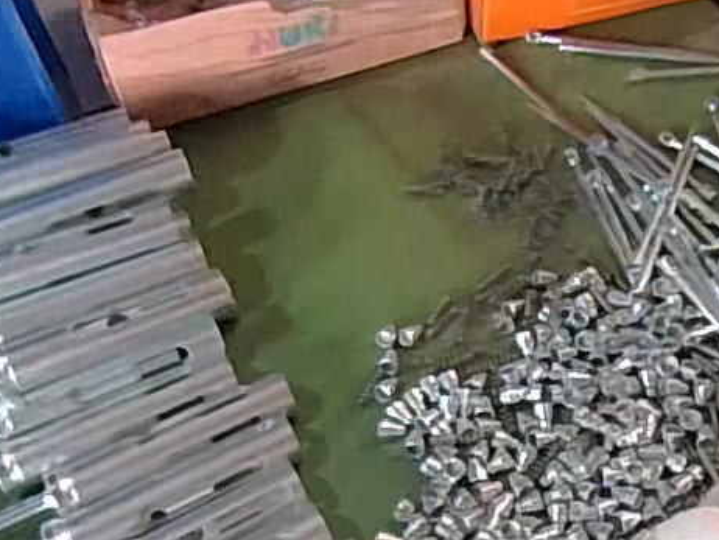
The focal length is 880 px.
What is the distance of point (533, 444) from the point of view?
1.000ft

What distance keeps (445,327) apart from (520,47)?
0.17 m

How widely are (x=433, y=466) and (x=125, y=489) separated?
10.6 centimetres

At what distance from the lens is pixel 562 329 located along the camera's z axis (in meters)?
0.33

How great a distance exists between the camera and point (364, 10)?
41.5 centimetres

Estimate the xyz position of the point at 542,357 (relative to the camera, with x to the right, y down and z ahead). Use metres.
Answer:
(0.069, 0.033, 0.326)

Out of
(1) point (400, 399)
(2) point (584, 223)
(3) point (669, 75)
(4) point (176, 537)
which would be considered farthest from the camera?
(3) point (669, 75)

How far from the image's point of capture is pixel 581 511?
287 mm

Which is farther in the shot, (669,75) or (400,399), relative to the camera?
(669,75)

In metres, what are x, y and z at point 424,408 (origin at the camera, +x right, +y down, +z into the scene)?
(0.024, 0.051, 0.320)

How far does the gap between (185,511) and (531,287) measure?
0.16m

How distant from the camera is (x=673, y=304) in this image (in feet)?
1.09

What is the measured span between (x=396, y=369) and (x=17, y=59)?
207mm

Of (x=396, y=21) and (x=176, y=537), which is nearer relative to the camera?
(x=176, y=537)

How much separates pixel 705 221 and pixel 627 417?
0.10 metres

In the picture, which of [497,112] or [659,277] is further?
[497,112]

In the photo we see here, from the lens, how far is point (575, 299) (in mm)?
339

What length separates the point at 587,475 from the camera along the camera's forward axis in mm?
293

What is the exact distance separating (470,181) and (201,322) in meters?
0.13

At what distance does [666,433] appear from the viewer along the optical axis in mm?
298

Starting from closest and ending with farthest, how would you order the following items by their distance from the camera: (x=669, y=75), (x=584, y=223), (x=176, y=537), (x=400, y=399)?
(x=176, y=537)
(x=400, y=399)
(x=584, y=223)
(x=669, y=75)

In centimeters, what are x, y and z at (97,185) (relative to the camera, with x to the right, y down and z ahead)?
(-10.4, -3.3, 36.3)

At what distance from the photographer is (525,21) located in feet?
1.44
